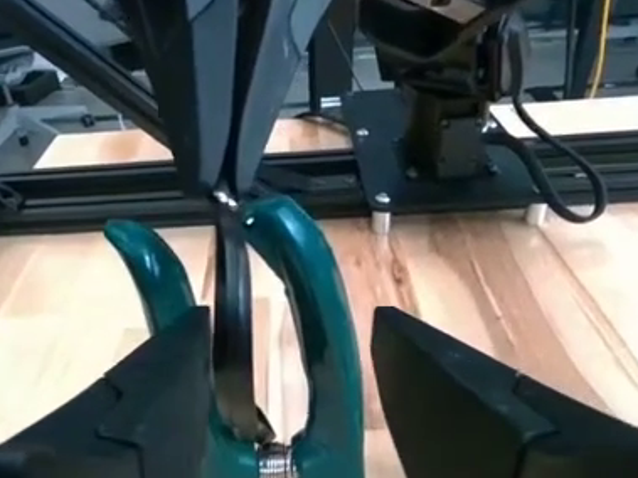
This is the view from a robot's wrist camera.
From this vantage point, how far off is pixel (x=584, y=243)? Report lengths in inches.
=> 15.1 in
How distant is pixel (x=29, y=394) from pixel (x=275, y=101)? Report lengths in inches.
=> 9.5 in
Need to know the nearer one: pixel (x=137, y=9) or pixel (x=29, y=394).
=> pixel (x=137, y=9)
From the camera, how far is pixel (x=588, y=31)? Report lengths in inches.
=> 88.0 in
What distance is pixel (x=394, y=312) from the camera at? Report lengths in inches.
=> 4.1 in
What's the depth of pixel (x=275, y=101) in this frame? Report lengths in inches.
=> 4.8 in
